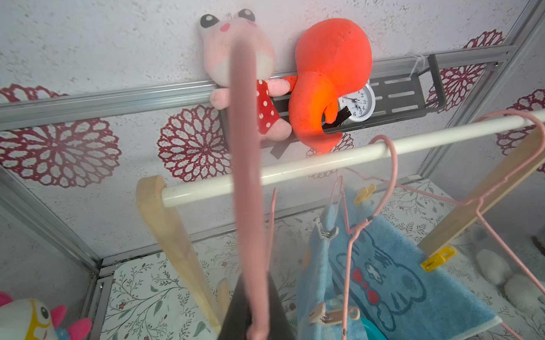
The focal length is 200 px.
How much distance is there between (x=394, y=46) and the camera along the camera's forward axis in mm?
460

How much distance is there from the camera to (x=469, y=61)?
519 mm

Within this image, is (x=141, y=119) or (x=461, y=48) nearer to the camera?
(x=141, y=119)

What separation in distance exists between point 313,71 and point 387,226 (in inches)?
11.20

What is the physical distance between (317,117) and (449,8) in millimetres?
410

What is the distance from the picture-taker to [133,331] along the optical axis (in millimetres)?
424

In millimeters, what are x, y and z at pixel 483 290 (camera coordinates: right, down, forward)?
(508, 272, 512)

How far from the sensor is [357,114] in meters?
0.387

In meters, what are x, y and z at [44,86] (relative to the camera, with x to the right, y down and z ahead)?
(-0.355, -0.123, 0.283)

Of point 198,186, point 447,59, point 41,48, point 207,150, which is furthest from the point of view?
point 447,59

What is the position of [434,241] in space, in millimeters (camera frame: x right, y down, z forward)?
(301, 125, 390)

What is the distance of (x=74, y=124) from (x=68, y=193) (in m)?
0.162

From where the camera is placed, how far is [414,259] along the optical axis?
0.334 m

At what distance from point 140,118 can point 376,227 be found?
48.3cm

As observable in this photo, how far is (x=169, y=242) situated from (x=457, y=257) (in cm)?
73.7

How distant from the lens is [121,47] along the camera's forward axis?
0.959 feet

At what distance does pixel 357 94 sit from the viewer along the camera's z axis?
0.395m

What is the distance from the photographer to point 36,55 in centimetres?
26.1

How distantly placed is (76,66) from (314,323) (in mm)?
432

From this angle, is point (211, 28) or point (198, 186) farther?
point (211, 28)

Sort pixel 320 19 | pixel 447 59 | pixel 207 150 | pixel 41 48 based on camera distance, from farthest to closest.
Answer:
pixel 447 59, pixel 207 150, pixel 320 19, pixel 41 48

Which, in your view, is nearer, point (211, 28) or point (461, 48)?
point (211, 28)

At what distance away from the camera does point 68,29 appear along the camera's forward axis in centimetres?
25.9
